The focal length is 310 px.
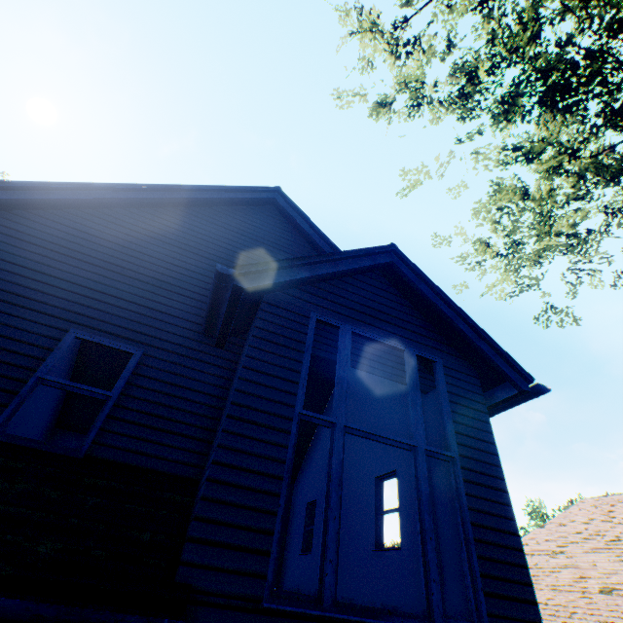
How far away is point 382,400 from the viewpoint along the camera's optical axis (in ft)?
30.3

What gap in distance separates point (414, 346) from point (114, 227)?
6.07m

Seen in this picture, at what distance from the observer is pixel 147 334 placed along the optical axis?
5.01 m

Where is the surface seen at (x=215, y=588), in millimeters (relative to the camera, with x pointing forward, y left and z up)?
(2713, 835, -2412)

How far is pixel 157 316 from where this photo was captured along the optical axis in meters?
5.25

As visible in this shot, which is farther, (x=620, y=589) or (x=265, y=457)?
(x=620, y=589)

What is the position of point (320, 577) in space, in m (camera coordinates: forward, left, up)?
(3.07, -0.09, -2.63)

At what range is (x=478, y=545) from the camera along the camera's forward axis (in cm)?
382

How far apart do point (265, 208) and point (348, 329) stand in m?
4.66

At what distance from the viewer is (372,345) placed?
674 cm

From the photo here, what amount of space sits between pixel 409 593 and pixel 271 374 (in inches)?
213

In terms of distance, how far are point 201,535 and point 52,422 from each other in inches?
488

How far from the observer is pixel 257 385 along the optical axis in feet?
13.0

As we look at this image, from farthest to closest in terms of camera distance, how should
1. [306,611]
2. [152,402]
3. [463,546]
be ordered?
[152,402] > [463,546] > [306,611]

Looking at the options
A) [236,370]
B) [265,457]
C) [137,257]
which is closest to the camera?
[265,457]

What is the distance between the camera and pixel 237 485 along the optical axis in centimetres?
323

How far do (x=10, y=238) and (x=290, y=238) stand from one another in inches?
206

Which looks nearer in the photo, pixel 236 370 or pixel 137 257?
pixel 236 370

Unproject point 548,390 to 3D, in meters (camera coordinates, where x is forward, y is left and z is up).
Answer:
(5.09, -3.87, -1.30)

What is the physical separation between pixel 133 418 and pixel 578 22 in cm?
1275

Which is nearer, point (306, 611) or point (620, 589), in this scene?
point (306, 611)

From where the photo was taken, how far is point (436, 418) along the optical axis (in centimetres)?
604

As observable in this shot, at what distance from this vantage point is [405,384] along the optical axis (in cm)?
645
